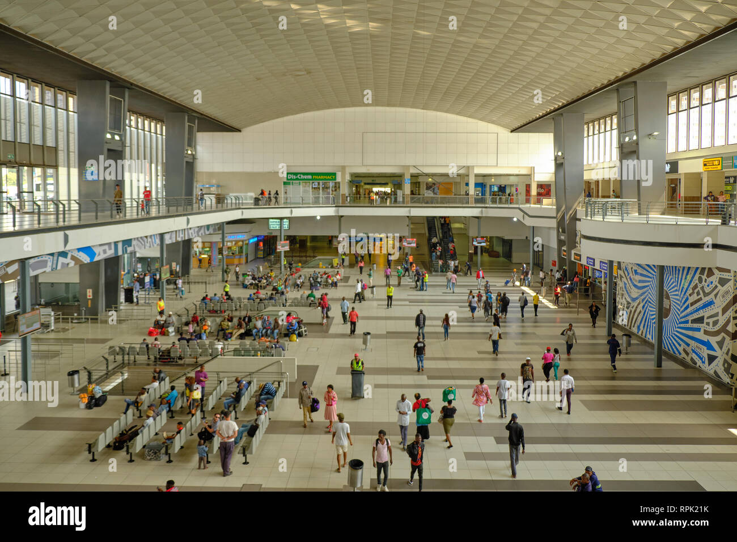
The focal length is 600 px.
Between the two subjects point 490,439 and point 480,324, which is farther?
point 480,324

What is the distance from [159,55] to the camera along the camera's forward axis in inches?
998

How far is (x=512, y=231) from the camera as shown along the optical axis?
46156 mm

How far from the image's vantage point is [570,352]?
1923 centimetres

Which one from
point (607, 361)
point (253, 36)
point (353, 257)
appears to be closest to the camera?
point (607, 361)

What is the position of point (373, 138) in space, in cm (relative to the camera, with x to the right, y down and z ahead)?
(39, -1082, 4884)

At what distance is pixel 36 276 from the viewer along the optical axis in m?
27.8

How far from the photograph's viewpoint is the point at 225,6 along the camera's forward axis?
73.3ft

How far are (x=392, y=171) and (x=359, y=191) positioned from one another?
452cm

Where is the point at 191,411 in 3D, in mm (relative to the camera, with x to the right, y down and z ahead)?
(-4044, 3213, 13680)

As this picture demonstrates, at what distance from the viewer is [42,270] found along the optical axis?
16438 mm

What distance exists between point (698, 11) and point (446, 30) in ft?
38.4

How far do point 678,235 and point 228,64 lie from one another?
23037 millimetres

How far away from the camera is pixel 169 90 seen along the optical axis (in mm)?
30953

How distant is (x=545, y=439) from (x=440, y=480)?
10.1 ft

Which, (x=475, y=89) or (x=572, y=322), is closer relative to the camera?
(x=572, y=322)

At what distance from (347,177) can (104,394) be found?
3759 centimetres

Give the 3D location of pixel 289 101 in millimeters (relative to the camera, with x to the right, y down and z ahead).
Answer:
(-5710, -12217, 43125)

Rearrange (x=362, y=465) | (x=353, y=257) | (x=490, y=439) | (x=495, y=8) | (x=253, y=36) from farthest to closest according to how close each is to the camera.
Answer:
(x=353, y=257), (x=253, y=36), (x=495, y=8), (x=490, y=439), (x=362, y=465)

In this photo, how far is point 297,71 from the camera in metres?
35.0

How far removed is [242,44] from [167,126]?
1047cm

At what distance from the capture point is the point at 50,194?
28172 millimetres

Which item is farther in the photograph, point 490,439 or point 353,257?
point 353,257
